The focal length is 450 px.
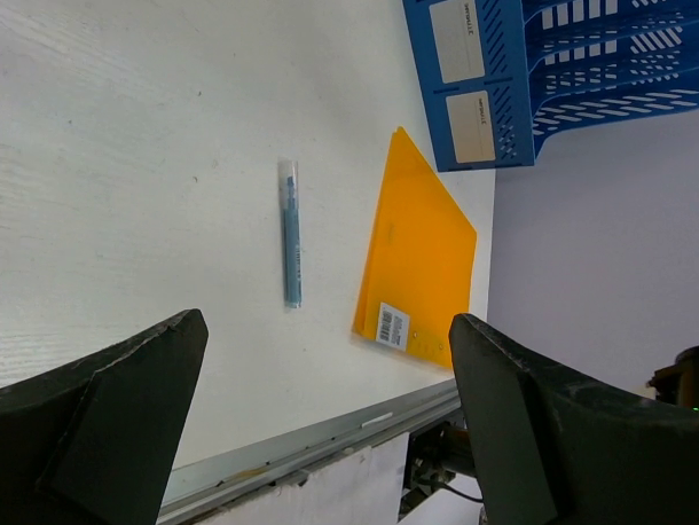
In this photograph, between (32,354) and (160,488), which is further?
(32,354)

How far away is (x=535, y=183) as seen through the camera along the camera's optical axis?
0.88 m

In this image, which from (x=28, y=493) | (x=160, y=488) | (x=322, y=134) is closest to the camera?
(x=28, y=493)

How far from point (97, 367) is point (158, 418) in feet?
0.09

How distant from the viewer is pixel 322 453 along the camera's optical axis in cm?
43.4

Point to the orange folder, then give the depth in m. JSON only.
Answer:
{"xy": [419, 255], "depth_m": 0.573}

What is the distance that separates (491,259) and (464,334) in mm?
819

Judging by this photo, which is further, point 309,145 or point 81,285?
point 309,145

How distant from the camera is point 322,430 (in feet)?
1.40

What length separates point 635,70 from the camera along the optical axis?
2.083 feet

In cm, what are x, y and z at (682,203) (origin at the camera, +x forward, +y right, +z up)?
(75.2, 55.5, 9.8)

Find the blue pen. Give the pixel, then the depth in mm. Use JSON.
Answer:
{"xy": [290, 232], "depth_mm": 362}

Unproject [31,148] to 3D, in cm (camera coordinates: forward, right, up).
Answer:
(21.2, -15.2, 5.5)

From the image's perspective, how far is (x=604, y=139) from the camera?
0.82 meters

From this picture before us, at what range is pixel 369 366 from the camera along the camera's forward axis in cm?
48.7

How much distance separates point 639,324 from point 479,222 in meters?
0.33

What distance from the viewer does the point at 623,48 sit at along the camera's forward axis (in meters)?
0.65

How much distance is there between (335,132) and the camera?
1.370 feet

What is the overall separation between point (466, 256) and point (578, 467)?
67.7 cm
